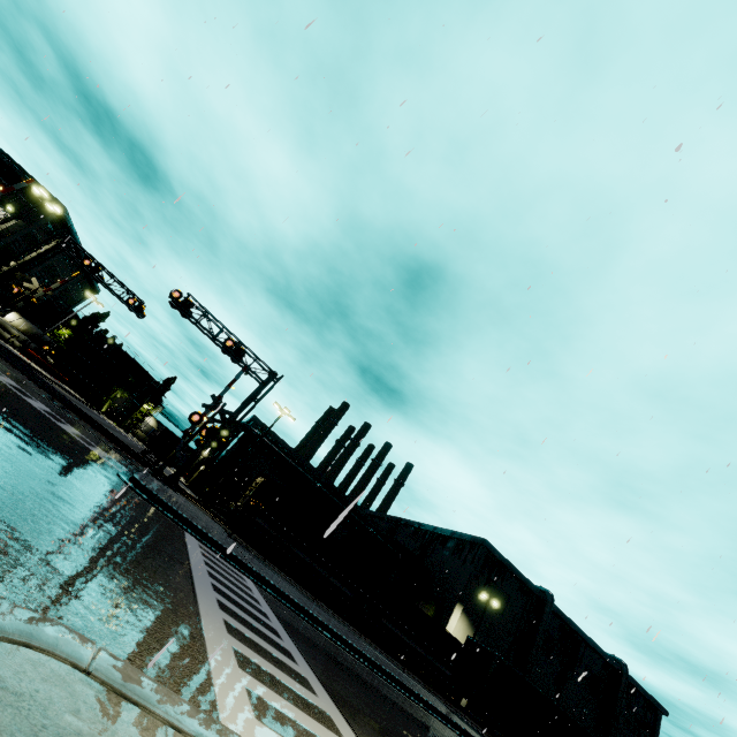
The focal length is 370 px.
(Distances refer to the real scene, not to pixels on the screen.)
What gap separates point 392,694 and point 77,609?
12737mm

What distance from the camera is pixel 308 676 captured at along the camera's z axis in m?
6.54

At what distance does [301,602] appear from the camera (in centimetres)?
1442

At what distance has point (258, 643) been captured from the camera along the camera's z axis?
618 centimetres

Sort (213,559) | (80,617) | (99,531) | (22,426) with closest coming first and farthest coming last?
(80,617) < (99,531) < (22,426) < (213,559)

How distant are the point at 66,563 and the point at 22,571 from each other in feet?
2.60

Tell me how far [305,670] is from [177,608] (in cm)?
334

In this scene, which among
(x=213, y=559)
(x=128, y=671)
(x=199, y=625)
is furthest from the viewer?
(x=213, y=559)

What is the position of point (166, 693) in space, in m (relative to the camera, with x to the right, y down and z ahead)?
(-1.25, 2.01, 2.28)

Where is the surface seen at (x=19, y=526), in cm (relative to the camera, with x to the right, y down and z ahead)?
(-352, 160, 371)

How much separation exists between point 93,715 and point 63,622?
151cm

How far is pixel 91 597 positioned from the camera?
3.48 metres

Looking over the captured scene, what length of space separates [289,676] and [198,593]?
200 cm

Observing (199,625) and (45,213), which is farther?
(45,213)

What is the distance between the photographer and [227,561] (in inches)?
479

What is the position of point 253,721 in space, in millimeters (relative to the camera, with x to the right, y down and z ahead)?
(-1111, 3422, 3572)

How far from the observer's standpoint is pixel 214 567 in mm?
9766

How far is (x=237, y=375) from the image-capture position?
2186cm

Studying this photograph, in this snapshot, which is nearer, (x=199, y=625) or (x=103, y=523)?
(x=199, y=625)

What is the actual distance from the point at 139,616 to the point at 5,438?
15.8 feet

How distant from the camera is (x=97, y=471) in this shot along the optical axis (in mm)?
10039

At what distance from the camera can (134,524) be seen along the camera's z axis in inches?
295

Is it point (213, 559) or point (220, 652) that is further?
point (213, 559)
